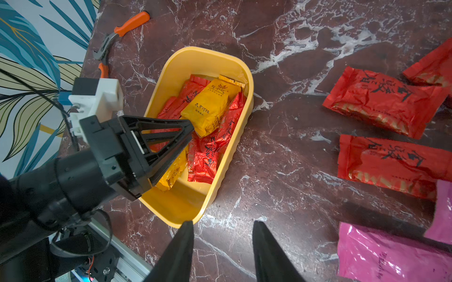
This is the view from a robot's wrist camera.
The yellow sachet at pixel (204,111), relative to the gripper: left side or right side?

Left for the yellow sachet at pixel (204,111).

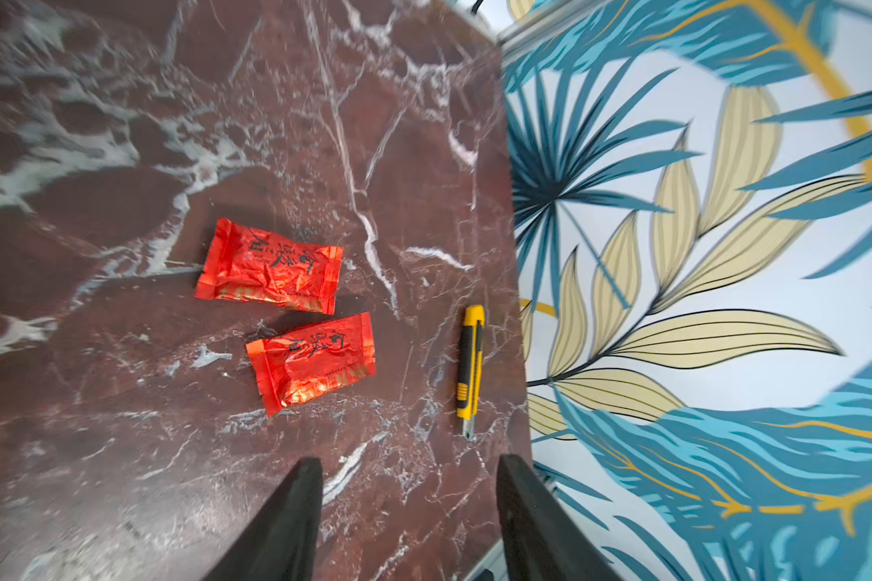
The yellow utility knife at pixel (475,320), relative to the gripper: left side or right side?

Right for the yellow utility knife.

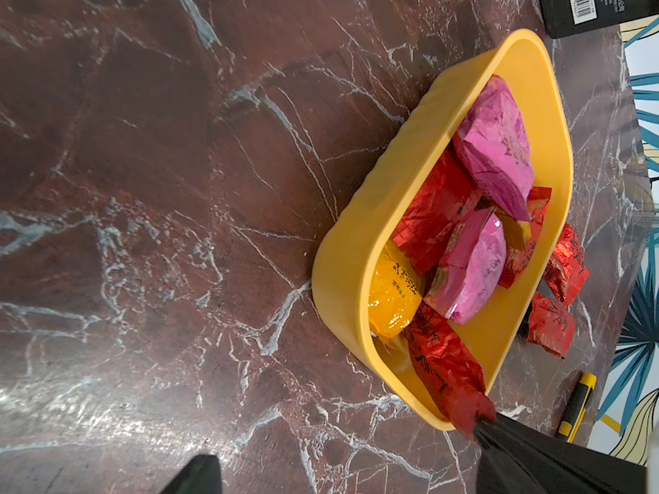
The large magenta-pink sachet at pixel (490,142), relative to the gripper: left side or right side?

Right for the large magenta-pink sachet at pixel (490,142).

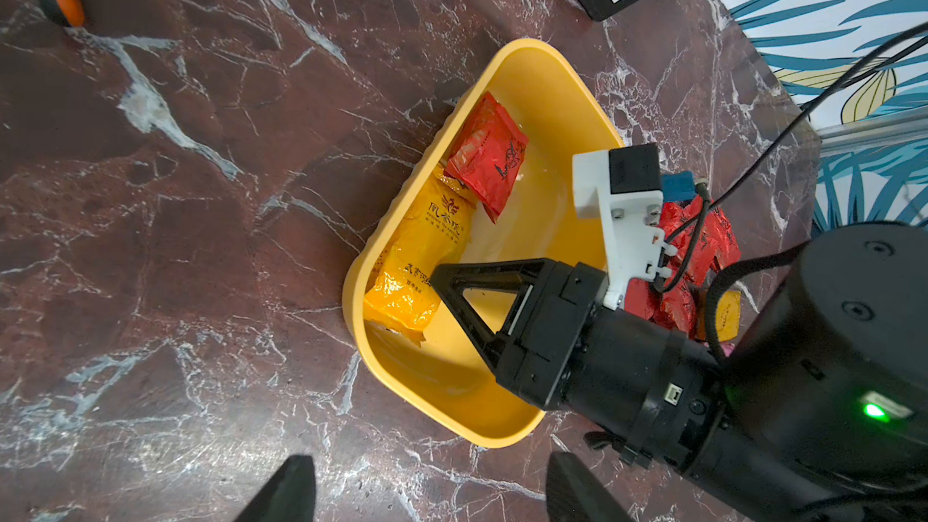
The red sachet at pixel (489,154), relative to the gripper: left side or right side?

Right for the red sachet at pixel (489,154).

